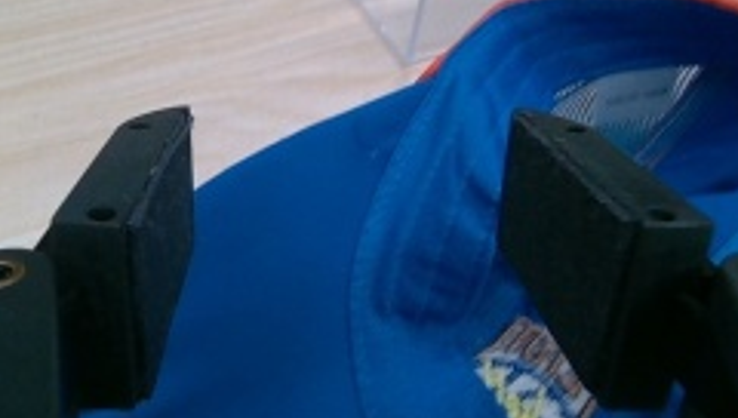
**Report the depth value at the stitched emblem near (x=536, y=407).**
Approximately 16.5cm.

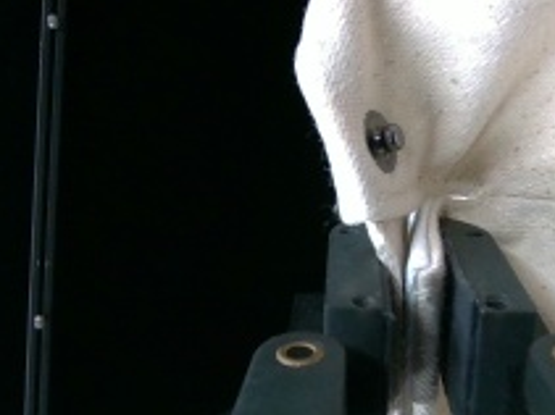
**Report the depth value at the spot at (x=217, y=106).**
Approximately 108.6cm.

